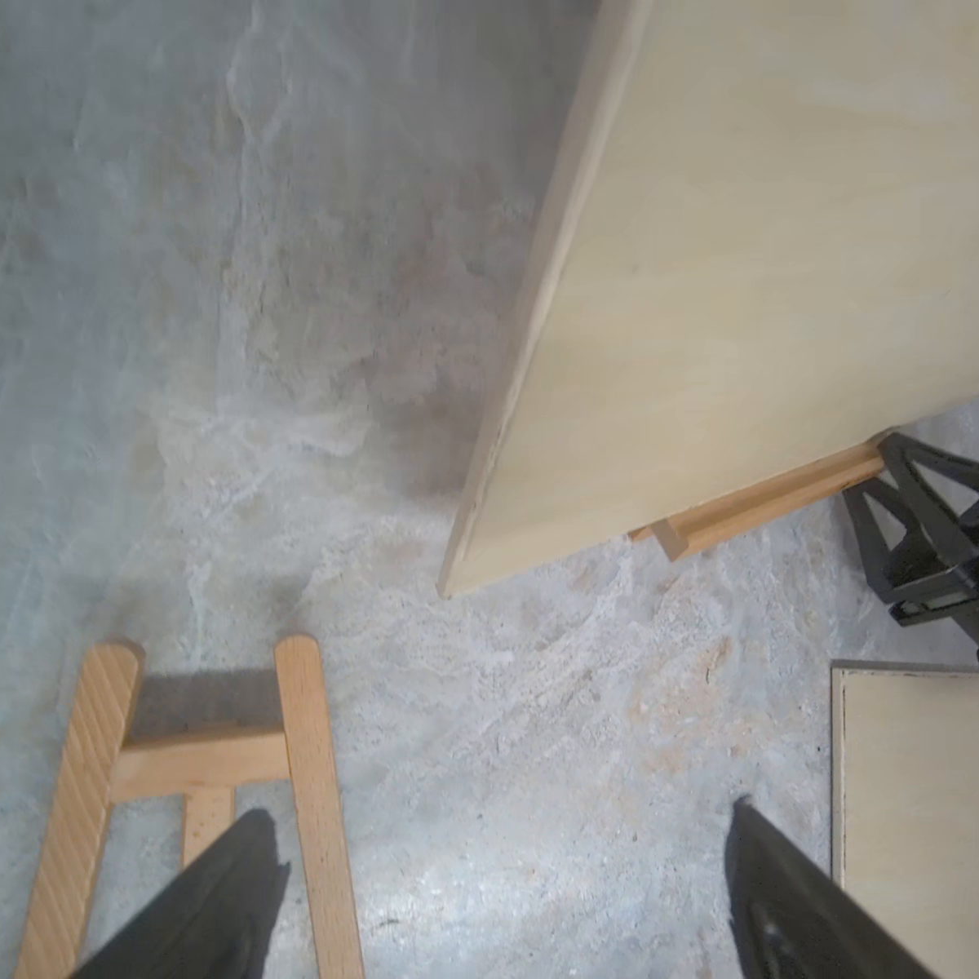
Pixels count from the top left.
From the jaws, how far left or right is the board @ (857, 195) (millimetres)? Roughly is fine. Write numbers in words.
right seventy-five millimetres
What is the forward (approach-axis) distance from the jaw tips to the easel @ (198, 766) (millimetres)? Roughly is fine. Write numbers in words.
eighty-seven millimetres
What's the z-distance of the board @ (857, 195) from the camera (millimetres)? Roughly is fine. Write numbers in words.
one hundred eighteen millimetres
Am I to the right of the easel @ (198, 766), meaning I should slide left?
yes
